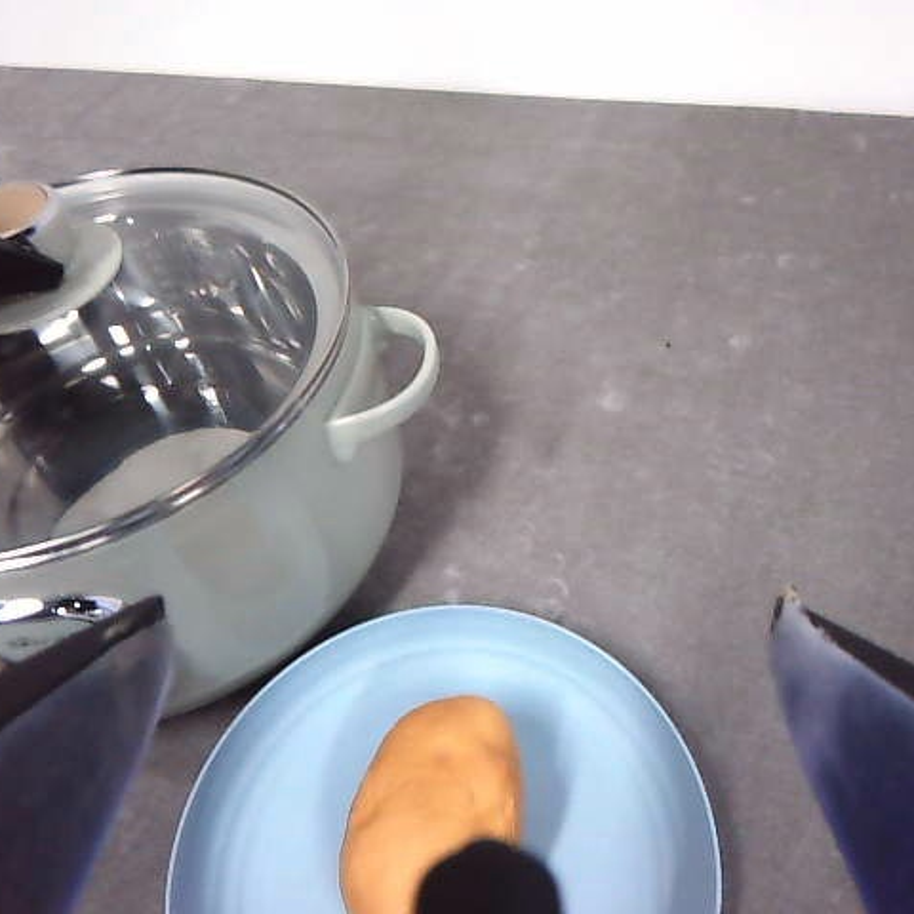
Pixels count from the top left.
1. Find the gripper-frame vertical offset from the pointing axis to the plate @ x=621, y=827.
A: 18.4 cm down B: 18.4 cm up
A
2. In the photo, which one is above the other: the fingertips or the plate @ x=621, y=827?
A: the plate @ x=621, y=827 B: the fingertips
B
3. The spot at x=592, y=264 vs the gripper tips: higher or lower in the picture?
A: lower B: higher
B
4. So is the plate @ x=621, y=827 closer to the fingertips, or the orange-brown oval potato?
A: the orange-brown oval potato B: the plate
A
